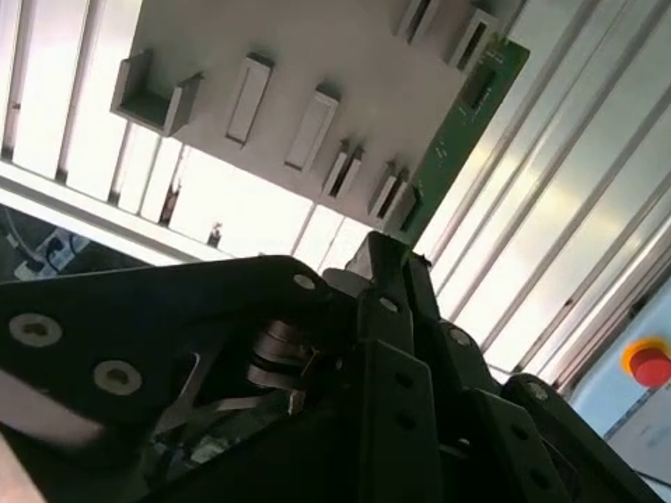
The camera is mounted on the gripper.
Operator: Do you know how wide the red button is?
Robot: about 3.0 cm
